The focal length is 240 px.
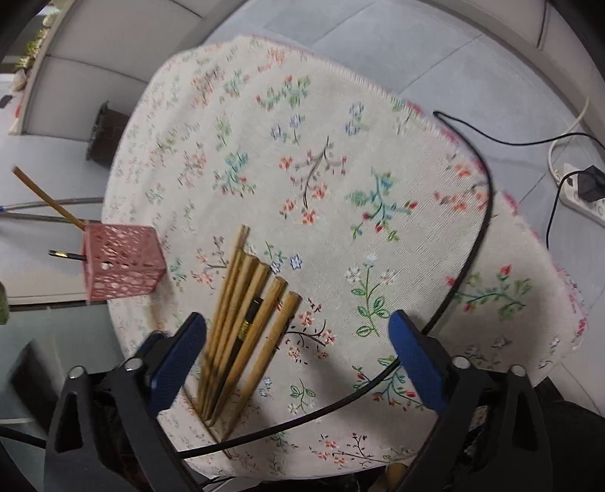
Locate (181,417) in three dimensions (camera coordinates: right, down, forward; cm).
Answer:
(-19.1, 27.0, 26.0)

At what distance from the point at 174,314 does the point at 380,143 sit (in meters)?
0.273

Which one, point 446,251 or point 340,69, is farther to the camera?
point 340,69

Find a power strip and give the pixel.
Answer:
(573, 194)

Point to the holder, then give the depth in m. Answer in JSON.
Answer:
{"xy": [123, 261], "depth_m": 0.203}

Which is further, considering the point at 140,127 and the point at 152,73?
the point at 152,73

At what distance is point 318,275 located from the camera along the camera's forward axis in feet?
0.500

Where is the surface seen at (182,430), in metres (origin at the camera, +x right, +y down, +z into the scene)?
(-0.200, 0.310, 0.265)

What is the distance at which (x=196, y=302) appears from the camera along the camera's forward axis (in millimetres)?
218

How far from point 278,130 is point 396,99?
0.301ft

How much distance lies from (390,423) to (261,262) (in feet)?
0.504

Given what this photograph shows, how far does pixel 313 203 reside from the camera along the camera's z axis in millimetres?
154

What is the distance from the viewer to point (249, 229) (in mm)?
181

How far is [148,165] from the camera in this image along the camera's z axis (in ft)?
0.896

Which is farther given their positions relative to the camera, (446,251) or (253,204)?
(253,204)

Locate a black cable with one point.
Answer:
(477, 242)

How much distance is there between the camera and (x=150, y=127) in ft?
0.941

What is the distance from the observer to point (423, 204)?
117mm

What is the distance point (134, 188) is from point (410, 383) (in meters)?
0.421

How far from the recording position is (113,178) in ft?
1.199

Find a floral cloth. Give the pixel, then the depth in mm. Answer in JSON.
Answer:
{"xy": [340, 170], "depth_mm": 143}
